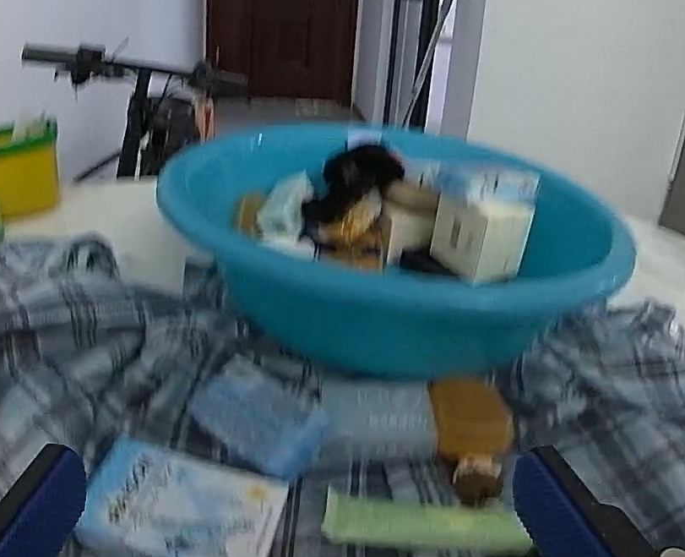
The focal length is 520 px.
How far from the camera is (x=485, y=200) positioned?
37.6 cm

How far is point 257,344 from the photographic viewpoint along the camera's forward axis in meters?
0.317

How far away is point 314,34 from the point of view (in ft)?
12.633

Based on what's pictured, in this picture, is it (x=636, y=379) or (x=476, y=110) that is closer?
(x=636, y=379)

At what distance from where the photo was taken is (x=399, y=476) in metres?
0.256

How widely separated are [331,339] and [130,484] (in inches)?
5.24

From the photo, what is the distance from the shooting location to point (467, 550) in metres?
0.214

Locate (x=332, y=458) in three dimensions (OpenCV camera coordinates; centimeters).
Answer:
(-0.4, 9.3, 25.8)

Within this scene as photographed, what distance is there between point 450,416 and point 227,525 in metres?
0.131

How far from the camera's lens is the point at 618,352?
35.8cm

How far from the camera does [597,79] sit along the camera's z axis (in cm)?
160.9

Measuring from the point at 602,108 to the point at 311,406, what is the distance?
1.853 m

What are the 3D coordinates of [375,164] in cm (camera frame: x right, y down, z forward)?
(2.8, -9.6, 43.1)

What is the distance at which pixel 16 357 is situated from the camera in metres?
0.251

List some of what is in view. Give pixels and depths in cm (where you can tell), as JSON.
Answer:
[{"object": "light blue box", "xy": [182, 518], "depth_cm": 19.5}, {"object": "amber soap", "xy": [470, 420], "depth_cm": 26.3}, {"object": "green tube", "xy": [419, 527], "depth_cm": 21.3}, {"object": "blue basin", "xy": [403, 310]}, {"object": "blue pack", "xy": [259, 417], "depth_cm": 24.2}]

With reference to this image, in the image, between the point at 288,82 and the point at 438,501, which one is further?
the point at 288,82

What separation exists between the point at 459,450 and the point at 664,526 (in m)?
0.131

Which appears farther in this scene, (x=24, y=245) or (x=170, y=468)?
(x=24, y=245)
